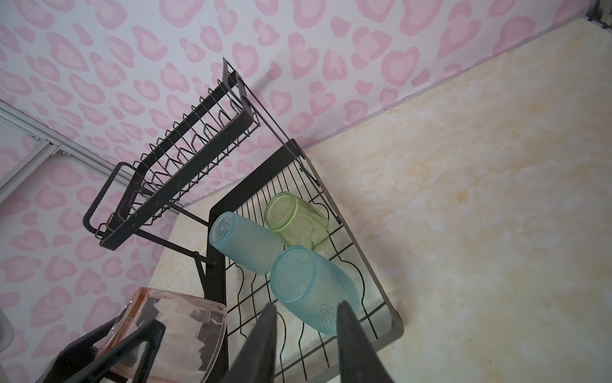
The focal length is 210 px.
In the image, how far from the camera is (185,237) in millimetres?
711

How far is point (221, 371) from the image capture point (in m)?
0.336

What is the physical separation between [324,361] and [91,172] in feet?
2.889

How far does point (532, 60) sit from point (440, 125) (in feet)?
0.524

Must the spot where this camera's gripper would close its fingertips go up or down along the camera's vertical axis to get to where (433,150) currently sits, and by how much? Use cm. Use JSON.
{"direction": "up", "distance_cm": 11.7}

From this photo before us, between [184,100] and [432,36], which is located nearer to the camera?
[432,36]

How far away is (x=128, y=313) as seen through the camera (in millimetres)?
192

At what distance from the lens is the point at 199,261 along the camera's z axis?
420mm

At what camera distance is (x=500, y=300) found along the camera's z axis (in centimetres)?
23.2

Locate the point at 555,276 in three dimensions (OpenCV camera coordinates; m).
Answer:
(0.258, 0.080, 0.219)

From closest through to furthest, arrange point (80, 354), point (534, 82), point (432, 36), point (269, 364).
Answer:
point (269, 364), point (80, 354), point (534, 82), point (432, 36)

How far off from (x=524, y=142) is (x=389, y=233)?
0.706 ft

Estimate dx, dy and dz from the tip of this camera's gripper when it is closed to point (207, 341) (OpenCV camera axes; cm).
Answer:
(-10.0, 9.3, 12.6)

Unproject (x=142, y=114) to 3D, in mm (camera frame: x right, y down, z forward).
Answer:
(-434, -196, 575)

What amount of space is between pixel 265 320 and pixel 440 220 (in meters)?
0.307

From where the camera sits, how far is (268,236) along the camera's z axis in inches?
15.19

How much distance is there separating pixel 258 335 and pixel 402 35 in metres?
0.502

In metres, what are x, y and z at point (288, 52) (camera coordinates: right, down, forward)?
(-0.031, -0.268, 0.439)

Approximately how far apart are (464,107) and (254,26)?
41.1 cm

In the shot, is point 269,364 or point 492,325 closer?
point 269,364

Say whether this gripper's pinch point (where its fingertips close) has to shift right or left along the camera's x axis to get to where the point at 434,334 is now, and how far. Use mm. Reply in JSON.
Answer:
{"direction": "right", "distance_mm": 151}

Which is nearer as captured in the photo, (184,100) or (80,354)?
(80,354)

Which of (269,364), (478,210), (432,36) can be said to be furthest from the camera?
(432,36)

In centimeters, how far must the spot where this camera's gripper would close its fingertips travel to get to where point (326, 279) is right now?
13.4

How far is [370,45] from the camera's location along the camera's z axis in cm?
41.8

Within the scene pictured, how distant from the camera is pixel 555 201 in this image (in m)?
0.247

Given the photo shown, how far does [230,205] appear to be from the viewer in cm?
56.3
